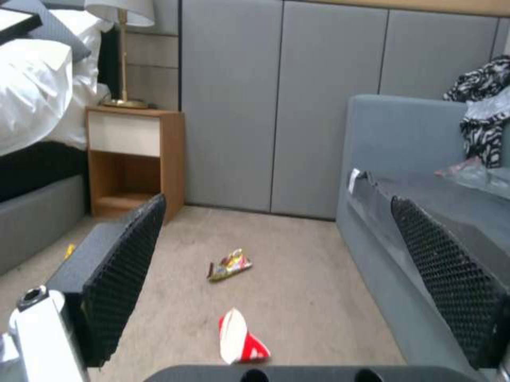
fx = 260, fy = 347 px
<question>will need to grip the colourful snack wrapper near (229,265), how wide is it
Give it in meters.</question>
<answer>0.068 meters</answer>
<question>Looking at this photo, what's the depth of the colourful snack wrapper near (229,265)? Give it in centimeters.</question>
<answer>97.8 centimeters</answer>
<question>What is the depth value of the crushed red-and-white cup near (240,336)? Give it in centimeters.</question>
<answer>60.9 centimeters</answer>
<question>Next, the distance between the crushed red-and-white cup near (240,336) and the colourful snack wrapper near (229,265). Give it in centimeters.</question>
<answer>37.8 centimeters</answer>
